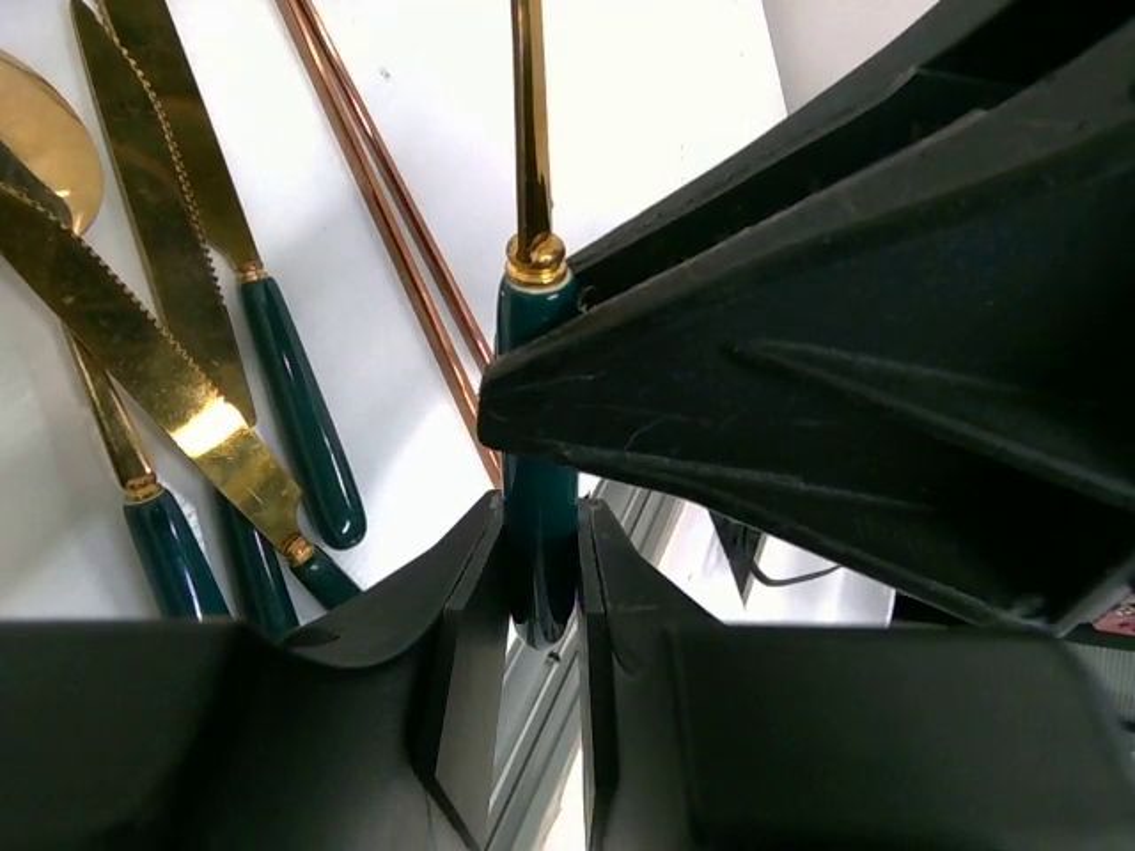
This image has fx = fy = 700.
### In the horizontal range covered by the gold-bladed knife at [57, 265] and the teal handle at [316, 452], is the teal handle at [316, 452] at the left or right end?
Right

### Suppose the photo fades out column by column, beginning on the right. Is the teal handle at [316, 452] gone before the middle of the picture?
No

### Suppose the image is a map with north at the bottom. Is the gold-bladed knife at [57, 265] north of the teal handle at [316, 452]?
No

